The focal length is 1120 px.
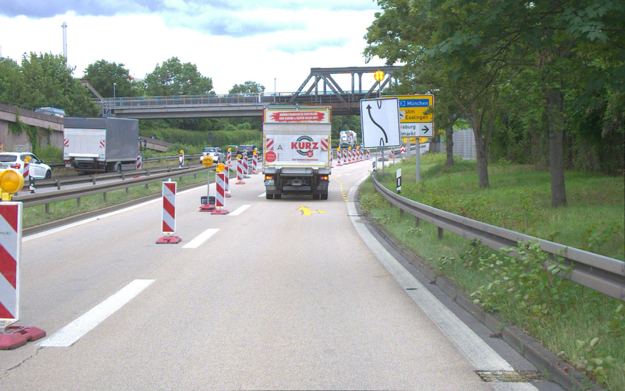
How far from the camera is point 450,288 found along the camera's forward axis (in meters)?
14.8

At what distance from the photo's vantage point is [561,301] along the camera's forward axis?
10032 millimetres

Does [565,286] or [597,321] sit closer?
[597,321]

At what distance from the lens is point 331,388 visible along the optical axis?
8.12 meters

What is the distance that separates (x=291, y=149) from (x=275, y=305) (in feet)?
91.3

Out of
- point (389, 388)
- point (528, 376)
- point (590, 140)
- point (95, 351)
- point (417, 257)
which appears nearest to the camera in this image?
point (389, 388)

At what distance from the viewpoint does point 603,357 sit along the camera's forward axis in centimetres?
768

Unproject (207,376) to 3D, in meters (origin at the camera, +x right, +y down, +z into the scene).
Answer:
(-0.79, 1.41, 8.54)

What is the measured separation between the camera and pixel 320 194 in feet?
139

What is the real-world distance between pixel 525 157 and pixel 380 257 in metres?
36.3

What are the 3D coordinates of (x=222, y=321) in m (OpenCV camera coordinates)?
(-0.92, 1.35, 11.69)

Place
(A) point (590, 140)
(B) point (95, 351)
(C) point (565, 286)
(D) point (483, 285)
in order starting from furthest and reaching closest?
(A) point (590, 140) > (D) point (483, 285) > (C) point (565, 286) > (B) point (95, 351)

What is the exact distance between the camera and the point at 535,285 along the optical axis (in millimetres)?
10218

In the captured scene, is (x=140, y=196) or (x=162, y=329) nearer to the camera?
(x=162, y=329)

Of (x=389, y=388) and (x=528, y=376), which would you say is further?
(x=528, y=376)

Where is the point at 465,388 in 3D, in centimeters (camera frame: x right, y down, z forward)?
(112, 142, 807)

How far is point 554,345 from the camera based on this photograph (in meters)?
9.09

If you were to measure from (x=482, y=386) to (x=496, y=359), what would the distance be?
1212 millimetres

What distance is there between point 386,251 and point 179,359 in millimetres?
12322

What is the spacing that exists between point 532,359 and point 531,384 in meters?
1.07

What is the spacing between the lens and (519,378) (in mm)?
8617

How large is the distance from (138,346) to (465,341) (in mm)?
3015

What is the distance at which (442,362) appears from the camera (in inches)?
362
